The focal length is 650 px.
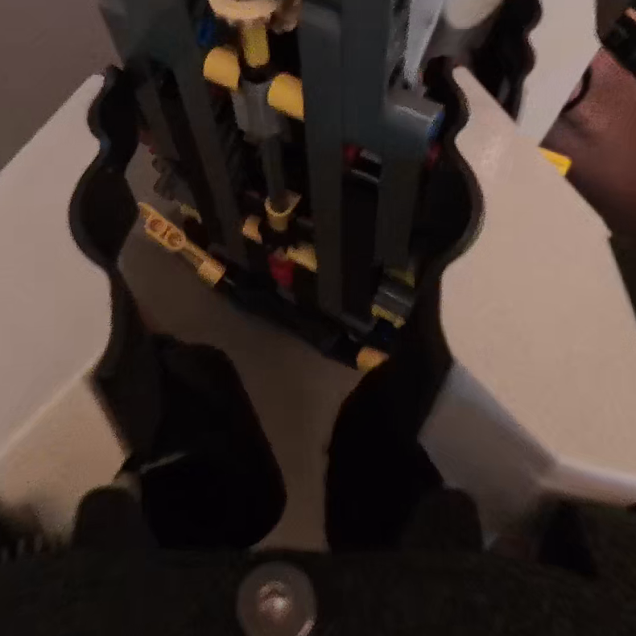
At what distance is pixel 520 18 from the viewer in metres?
0.208

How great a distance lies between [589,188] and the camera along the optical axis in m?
0.340

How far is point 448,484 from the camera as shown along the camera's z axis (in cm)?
8.2

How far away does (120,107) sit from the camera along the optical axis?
116 millimetres

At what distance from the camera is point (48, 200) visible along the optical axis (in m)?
0.095

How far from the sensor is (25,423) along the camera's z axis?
0.070m

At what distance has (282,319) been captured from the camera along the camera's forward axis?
7.93 inches

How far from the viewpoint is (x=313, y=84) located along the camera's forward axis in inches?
4.04

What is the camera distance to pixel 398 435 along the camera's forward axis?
0.231 metres

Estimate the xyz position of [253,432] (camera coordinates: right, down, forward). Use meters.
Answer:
(-0.018, 0.029, 0.191)
